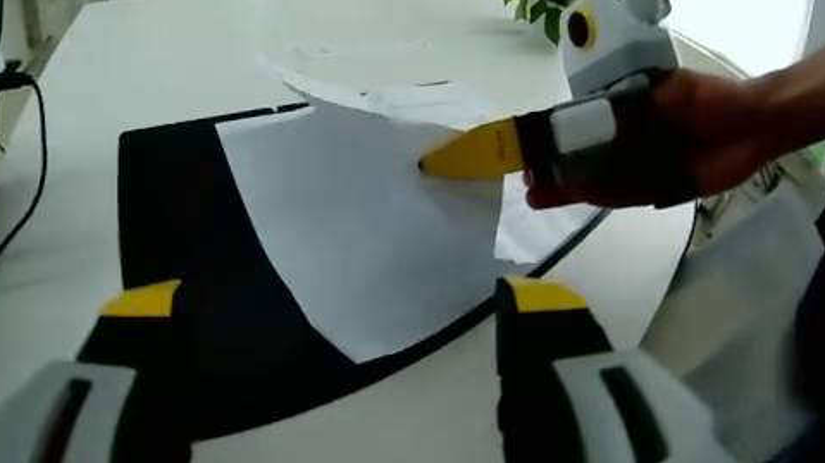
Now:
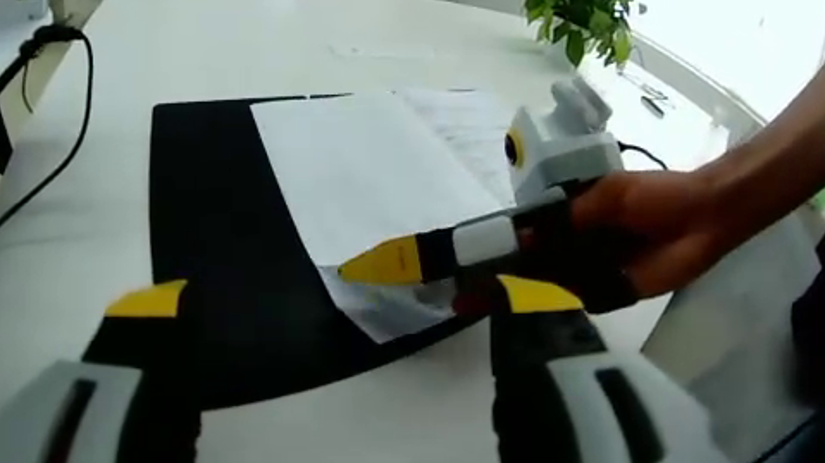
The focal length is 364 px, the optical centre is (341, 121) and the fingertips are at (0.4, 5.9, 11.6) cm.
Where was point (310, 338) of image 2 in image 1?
[291, 360]
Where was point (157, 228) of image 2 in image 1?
[127, 260]
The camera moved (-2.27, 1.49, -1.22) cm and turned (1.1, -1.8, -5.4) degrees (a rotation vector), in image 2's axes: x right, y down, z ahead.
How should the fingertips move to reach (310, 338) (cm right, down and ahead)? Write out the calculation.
In image 1: (291, 360)
Lens distortion: too large to triangulate
Depth by eye ≈ 19.2 cm
Right of the camera ≈ -1.9 cm
Down from the camera ≈ 13.2 cm
From the fingertips = (right, down, depth) - fingertips = (-1.9, 13.2, 19.2) - (0.4, 5.9, 11.6) = (-2.3, 7.3, 7.6) cm
Between the fingers? no
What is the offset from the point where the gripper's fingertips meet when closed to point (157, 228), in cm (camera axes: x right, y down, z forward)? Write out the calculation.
In image 1: (127, 260)
Lens distortion: too large to triangulate
Depth by eye ≈ 23.8 cm
Right of the camera ≈ -13.7 cm
Down from the camera ≈ 8.0 cm
From the fingertips = (right, down, depth) - fingertips = (-13.7, 8.0, 23.8) - (0.4, 5.9, 11.6) = (-14.1, 2.1, 12.2) cm
Between the fingers? no
